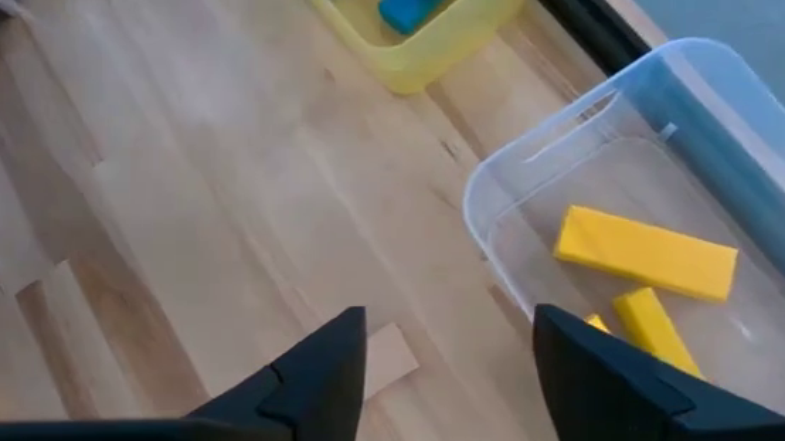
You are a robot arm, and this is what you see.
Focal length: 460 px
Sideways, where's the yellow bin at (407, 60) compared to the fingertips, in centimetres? That's 1.2 cm to the left.
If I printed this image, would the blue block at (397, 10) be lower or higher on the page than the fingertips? In the image, the blue block at (397, 10) appears higher than the fingertips.
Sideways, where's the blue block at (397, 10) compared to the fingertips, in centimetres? That's 1.9 cm to the left.
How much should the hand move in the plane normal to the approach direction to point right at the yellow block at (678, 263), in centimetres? It's 13.2 cm to the right and 3.9 cm down in the gripper's frame.
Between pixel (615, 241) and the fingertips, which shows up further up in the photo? Pixel (615, 241) is further up in the photo.
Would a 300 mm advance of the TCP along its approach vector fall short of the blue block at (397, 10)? no
